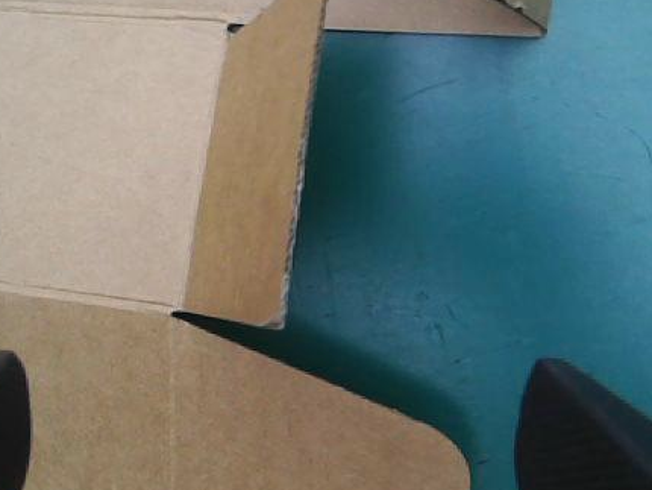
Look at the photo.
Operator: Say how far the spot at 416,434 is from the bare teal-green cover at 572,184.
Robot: They're about 9.5 cm apart.
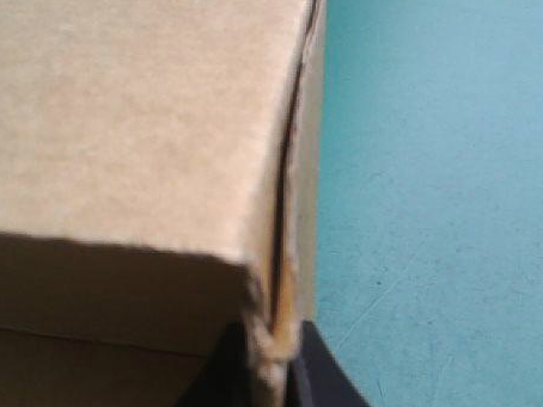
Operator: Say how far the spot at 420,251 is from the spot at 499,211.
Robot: They're about 5.4 cm apart.
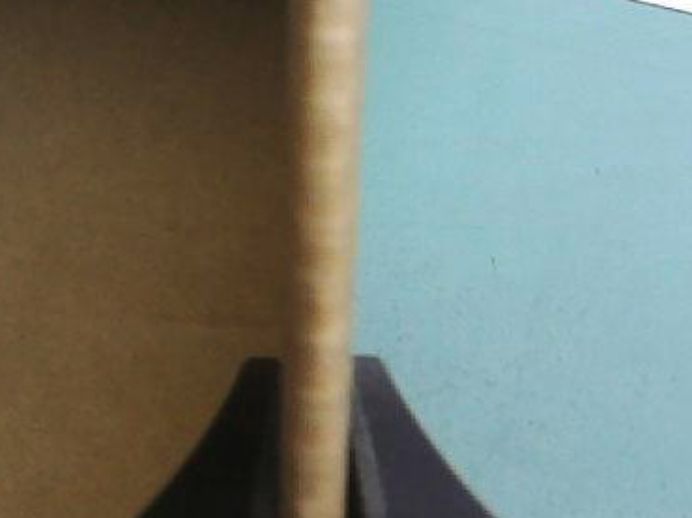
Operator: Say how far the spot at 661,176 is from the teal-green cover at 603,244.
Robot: They're about 6.1 cm apart.
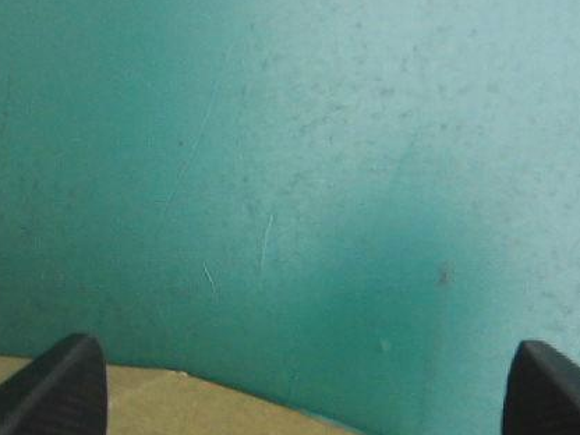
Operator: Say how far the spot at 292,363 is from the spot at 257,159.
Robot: They're about 8.4 cm apart.
